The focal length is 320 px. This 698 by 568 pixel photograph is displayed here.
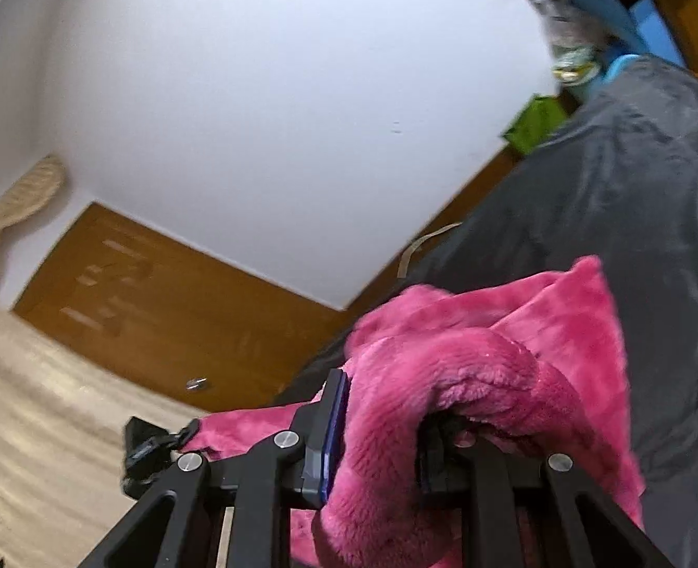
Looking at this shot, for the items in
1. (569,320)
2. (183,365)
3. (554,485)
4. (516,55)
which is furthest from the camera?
(183,365)

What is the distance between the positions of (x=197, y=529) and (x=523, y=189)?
1.369 ft

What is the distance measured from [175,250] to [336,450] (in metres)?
2.036

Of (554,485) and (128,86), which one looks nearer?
(554,485)

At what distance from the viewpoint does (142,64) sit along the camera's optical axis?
3.600 ft

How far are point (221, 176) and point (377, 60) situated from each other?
0.976 meters

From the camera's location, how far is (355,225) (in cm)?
179.7

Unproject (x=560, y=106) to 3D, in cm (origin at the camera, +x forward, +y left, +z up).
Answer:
(109.1, -94.6, 83.0)

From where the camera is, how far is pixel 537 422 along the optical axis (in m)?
0.084

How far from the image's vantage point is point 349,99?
131.4 cm

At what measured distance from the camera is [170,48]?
1.065m

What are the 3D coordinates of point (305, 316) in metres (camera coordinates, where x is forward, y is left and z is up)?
(2.124, 0.287, -0.215)

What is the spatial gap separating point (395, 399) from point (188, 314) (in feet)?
5.987

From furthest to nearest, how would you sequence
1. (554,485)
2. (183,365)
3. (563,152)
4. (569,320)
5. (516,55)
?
1. (183,365)
2. (516,55)
3. (563,152)
4. (569,320)
5. (554,485)

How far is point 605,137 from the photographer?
0.812 feet

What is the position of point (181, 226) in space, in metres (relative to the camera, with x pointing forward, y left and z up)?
(1.790, 1.033, 0.357)

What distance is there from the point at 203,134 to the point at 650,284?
1749mm

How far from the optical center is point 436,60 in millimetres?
1150

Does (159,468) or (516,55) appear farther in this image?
(516,55)

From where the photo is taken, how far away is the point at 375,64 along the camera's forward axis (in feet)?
3.910

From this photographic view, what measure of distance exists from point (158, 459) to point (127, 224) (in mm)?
1814

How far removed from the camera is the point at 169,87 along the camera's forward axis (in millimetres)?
1213
